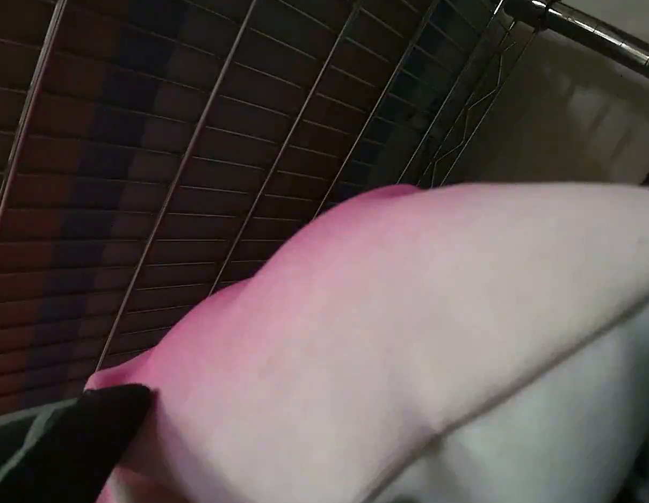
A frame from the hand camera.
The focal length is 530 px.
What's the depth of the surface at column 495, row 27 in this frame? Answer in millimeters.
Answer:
472 mm
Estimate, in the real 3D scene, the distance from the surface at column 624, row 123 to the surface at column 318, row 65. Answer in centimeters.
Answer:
35.7 cm
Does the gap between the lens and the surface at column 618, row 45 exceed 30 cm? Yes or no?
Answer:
Yes
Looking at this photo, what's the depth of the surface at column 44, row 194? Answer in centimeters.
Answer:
24.4 cm
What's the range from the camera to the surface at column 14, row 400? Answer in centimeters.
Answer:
31.1 cm
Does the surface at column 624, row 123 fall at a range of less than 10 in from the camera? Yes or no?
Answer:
No
